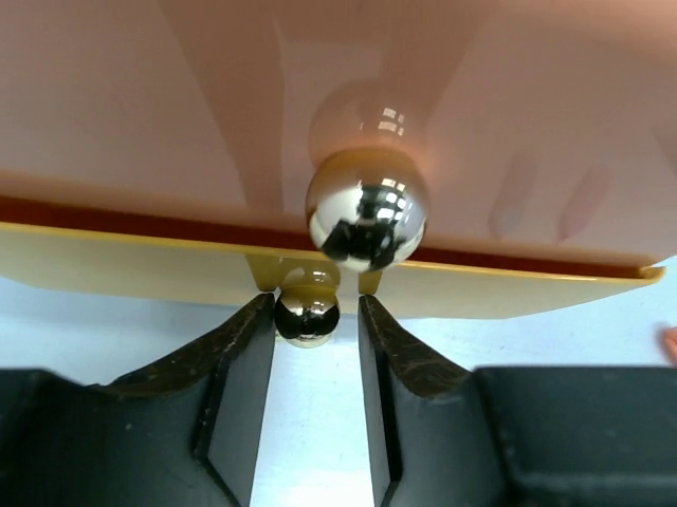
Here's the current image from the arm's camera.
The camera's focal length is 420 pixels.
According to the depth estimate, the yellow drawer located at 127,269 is 135 mm from the camera.
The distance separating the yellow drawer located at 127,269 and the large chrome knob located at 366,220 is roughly 96 mm.
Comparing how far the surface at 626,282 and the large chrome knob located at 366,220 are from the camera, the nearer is the large chrome knob located at 366,220.
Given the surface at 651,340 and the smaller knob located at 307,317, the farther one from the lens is the surface at 651,340.
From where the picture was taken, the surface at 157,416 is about 61 mm away.
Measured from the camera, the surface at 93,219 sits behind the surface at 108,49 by 41 mm.
